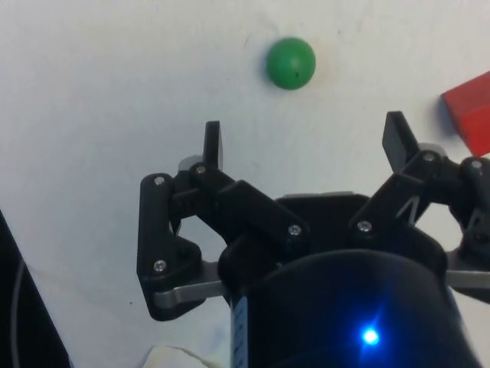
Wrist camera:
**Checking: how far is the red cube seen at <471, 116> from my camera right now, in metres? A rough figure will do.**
About 0.40 m.

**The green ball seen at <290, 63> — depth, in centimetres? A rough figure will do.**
About 39 cm.

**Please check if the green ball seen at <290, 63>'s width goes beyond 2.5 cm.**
Yep.

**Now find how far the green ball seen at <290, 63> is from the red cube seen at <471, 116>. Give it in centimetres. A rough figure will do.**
About 16 cm.

